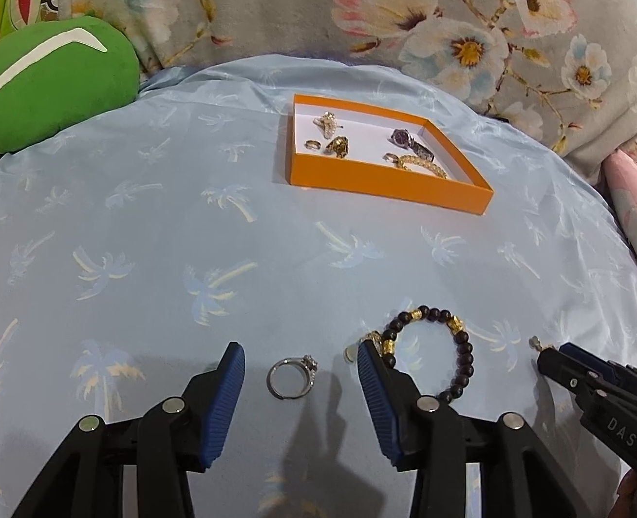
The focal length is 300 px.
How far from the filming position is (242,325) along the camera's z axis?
5.83 inches

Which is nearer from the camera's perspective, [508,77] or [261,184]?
[261,184]

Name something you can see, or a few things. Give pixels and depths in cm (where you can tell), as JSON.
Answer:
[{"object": "green cushion", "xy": [46, 85]}, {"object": "black-and-gold bead bracelet", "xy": [438, 348]}, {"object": "floral blanket", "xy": [445, 16]}, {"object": "orange box", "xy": [377, 184], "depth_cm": 25.9}, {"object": "gold bracelet", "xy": [417, 161]}, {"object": "silver ring", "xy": [291, 375]}]

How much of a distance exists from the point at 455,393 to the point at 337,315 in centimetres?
7.9

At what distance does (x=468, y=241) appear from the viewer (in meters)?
0.247

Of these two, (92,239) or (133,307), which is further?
(92,239)

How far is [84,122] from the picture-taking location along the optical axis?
0.299 meters

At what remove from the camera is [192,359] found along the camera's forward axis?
128 mm

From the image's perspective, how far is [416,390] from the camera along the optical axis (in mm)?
84

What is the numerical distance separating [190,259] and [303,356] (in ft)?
0.305

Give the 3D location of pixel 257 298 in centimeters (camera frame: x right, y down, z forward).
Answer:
(-3.4, 2.2, 16.3)

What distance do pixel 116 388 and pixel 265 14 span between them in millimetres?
560

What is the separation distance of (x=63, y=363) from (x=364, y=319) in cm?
16.9

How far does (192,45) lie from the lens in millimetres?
419

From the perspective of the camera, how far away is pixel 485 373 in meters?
0.151

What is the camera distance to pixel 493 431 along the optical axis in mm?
67

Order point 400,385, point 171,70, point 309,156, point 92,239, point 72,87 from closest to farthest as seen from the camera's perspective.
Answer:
point 400,385, point 92,239, point 309,156, point 72,87, point 171,70

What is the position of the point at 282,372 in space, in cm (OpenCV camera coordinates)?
(-1.7, 5.4, 13.4)
